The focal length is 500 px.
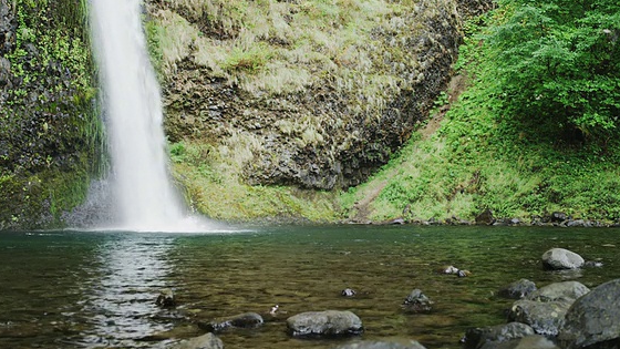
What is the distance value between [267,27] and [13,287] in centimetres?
2250

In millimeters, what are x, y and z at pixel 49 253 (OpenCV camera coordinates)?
(-5079, 1531, 9806)

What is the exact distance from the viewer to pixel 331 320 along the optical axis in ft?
15.0

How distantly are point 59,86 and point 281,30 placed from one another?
12.2 m

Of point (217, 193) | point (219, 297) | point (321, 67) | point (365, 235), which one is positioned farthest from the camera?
point (321, 67)

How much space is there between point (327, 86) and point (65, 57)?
1228 cm

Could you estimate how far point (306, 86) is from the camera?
25.7 meters

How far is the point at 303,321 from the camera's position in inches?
181

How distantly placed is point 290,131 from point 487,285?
18952mm

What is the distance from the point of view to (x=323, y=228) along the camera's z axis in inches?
737

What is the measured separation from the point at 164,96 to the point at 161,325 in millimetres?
20630

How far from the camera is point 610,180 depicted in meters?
19.8

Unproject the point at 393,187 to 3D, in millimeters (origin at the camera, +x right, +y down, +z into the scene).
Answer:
(4142, 657, 24816)

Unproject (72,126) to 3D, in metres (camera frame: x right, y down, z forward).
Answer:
(-8.79, -1.76, 18.62)

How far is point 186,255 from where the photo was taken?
9.79 metres

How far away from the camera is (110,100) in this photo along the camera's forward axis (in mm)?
20339

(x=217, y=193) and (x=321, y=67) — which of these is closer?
(x=217, y=193)

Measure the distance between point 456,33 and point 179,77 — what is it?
17710 mm

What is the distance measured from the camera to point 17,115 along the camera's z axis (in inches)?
682

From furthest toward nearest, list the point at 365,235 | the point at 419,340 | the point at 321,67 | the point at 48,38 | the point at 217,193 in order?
the point at 321,67 → the point at 217,193 → the point at 48,38 → the point at 365,235 → the point at 419,340

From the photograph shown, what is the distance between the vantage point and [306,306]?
5.57 m

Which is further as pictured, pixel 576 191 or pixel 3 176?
pixel 576 191

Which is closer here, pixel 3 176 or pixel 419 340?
pixel 419 340
